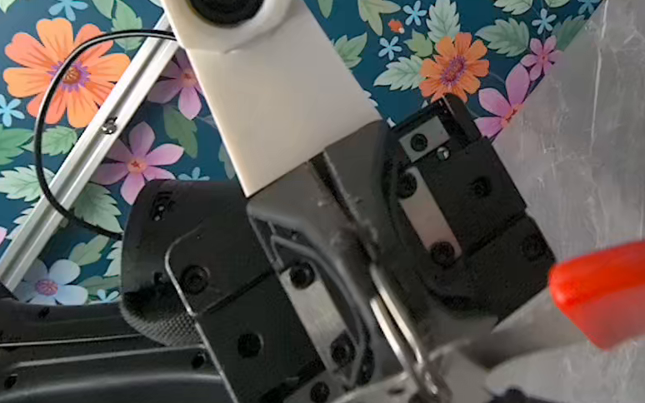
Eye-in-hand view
Checking: how far is the spot at [287, 324] from the spot at [190, 128] in centimetres?
=> 59
How much farther away does the spot at [527, 7] sit than the spot at [287, 324] in centimetres?
=> 51
Distance of the spot at [349, 8] from the lens in centimetres?
=> 68
checking depth order, the spot at [190, 128] or the spot at [612, 226] nearer the camera?
=> spot at [612, 226]
Quick one: depth of the spot at [586, 42] in centimetres?
=> 61
